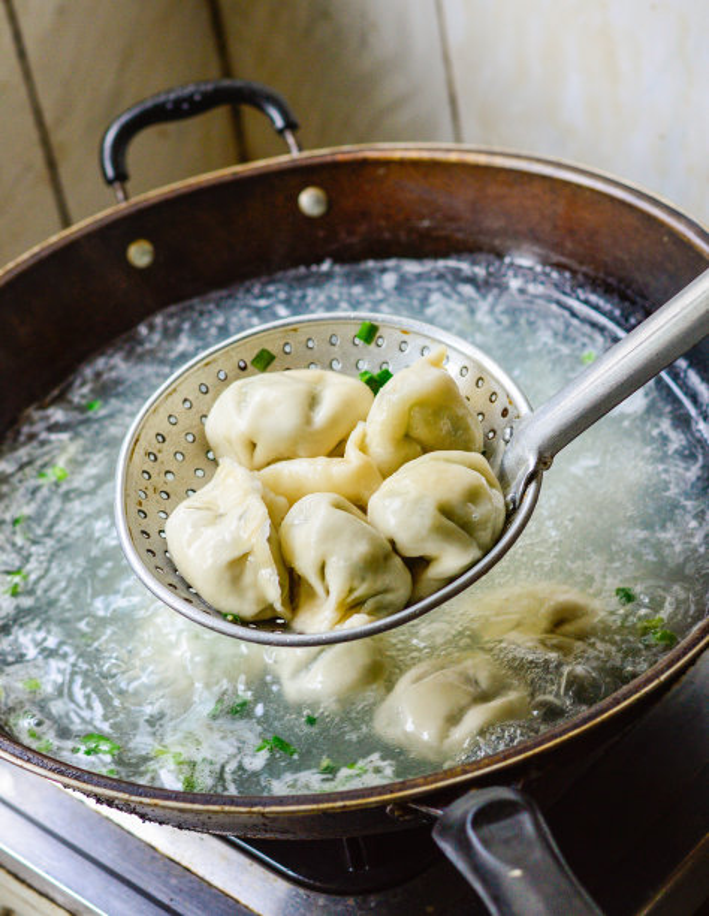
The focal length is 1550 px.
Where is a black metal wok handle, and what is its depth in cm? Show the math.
Position in the image: (187, 110)
Edge pixels: (100, 144), (277, 93)
Size in pixels = √((277 − 100)² + (144 − 93)²) = 184 px
True size ≈ 7.6 cm
Depth = focal length × true size / size in pixels = 1550 × 7.6 / 184 = 64.0 cm
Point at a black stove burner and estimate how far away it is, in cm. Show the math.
Position in the image: (347, 859)
Edge pixels: (228, 841), (442, 856)
Size in pixels = √((442 − 228)² + (856 − 841)²) = 215 px
True size ≈ 6.6 cm
Depth = focal length × true size / size in pixels = 1550 × 6.6 / 215 = 47.6 cm
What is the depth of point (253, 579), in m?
0.484
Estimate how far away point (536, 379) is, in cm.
60.4
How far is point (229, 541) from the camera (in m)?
0.484
